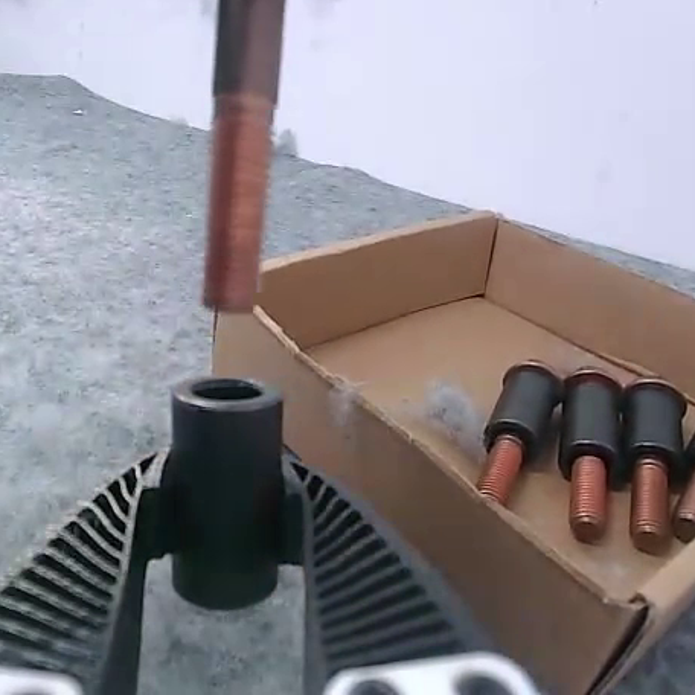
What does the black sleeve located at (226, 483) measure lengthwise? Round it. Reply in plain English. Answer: The estimated length of the black sleeve located at (226, 483) is 4 cm.
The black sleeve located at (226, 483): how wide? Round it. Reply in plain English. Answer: To grasp the black sleeve located at (226, 483), the gripper must open about 2 cm.
